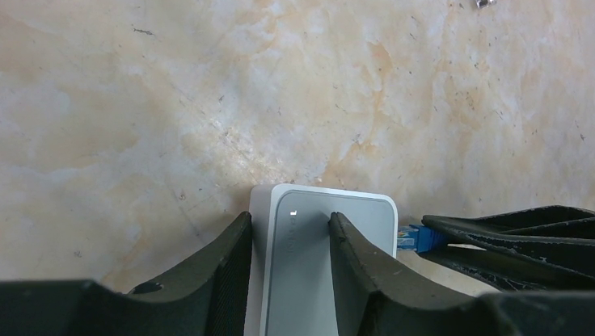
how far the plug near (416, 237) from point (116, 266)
roughly 142 millimetres
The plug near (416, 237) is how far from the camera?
It's about 184 millimetres away.
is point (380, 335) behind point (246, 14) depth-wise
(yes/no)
No.
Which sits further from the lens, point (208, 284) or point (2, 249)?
Point (2, 249), by depth.
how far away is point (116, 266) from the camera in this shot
It's 129 millimetres away.
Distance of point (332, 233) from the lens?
Close to 131 millimetres.
